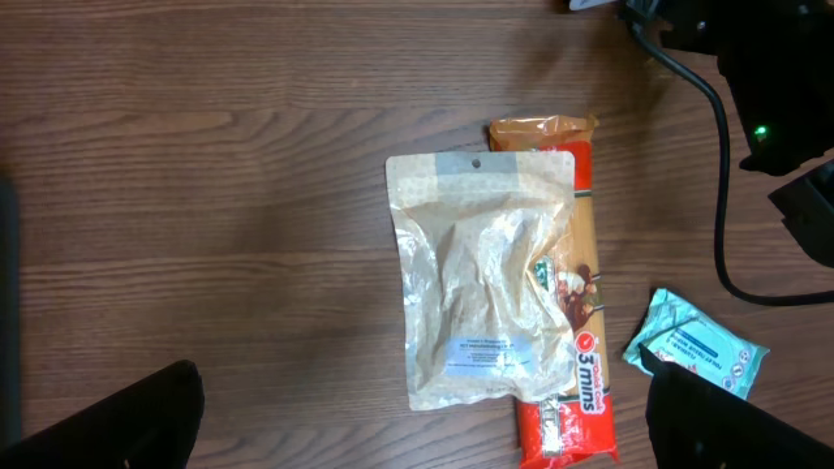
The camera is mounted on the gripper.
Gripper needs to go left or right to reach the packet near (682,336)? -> Right.
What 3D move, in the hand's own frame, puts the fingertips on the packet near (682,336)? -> Right 9.8 inches / down 7.4 inches / forward 9.6 inches.
